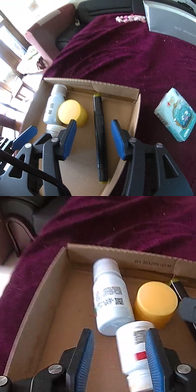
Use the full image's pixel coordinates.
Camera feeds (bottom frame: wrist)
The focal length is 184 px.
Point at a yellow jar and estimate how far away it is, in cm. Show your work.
Position in the image: (155, 304)
Edge pixels: (136, 295), (174, 311)
Size in the image = sqrt((174 - 136)^2 + (311 - 295)^2) = 41 px
Real size: about 3.8 cm
Distance = focal length * real size / size in the image = 184 * 3.8 / 41 = 17.1 cm
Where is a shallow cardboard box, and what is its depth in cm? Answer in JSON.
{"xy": [45, 295], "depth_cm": 16.6}
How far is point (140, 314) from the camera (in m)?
0.164
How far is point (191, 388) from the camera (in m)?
0.062
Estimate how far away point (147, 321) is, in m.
0.163
